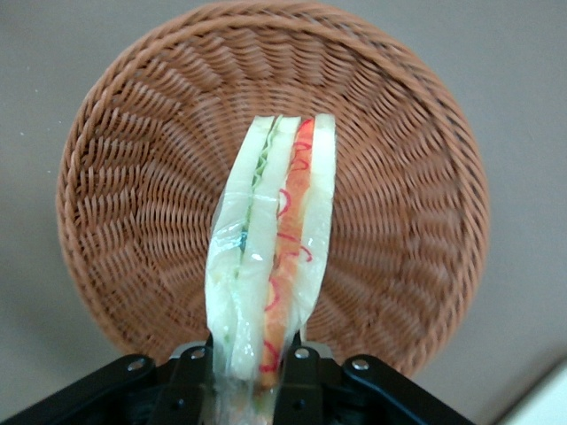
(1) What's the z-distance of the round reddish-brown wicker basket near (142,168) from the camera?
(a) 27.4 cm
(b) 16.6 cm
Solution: (a)
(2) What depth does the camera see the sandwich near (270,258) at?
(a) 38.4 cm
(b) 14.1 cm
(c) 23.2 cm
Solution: (b)
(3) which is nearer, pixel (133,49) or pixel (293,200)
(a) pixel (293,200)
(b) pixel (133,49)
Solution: (a)
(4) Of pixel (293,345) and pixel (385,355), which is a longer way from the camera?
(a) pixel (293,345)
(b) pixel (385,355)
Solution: (b)
